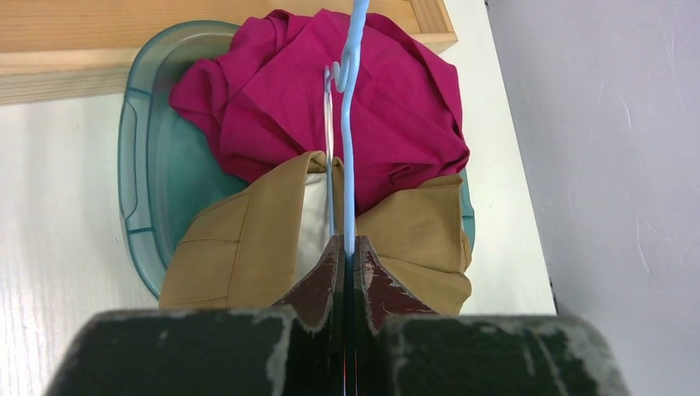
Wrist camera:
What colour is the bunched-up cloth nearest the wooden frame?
It is a deep magenta.
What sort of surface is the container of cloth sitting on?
A pale, whitish flat surface.
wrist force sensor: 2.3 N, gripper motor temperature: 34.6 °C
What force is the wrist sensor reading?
The wrist force sensor reads 2.3 N.
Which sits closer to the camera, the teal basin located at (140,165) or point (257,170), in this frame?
The teal basin located at (140,165), I think.
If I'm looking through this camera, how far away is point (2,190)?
Approximately 10.4in.
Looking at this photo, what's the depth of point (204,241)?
It's about 9.8in away.
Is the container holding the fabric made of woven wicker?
No, it's smooth plastic.
